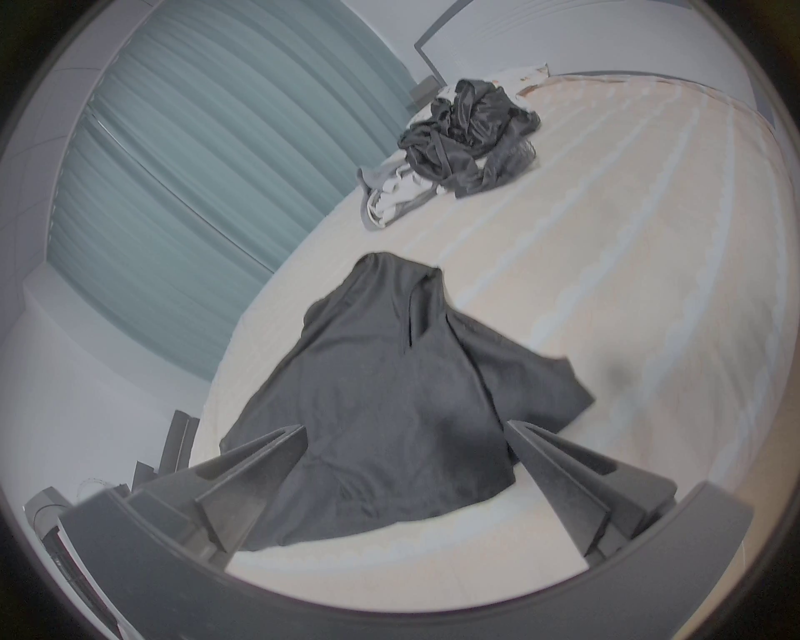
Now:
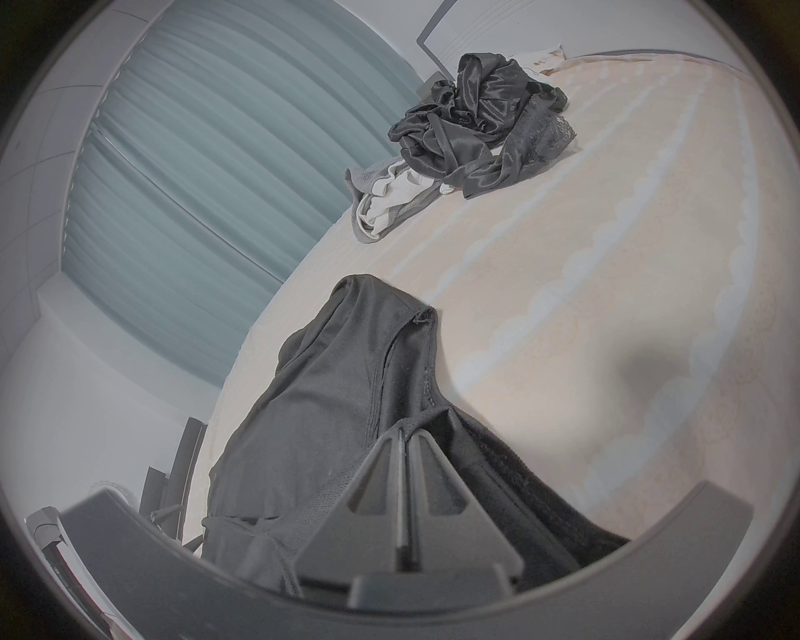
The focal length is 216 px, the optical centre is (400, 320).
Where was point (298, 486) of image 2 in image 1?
[339, 402]
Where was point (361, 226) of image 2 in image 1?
[371, 216]
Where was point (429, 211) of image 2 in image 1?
[428, 207]
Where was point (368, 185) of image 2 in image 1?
[378, 183]
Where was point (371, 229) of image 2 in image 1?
[379, 219]
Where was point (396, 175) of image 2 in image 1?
[402, 177]
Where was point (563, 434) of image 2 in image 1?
[516, 316]
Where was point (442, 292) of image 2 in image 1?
[442, 259]
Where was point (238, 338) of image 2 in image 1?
[227, 328]
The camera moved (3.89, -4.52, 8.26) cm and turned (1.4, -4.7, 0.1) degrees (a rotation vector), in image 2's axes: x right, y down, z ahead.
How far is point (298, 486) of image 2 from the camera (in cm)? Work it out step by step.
Same point in image 1: (339, 402)
Lens distortion: too large to triangulate
Depth by eye ~ 14.6 cm
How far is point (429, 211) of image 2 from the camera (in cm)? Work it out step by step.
Same point in image 1: (428, 207)
Lens distortion: too large to triangulate
Depth by eye ~ 27.3 cm
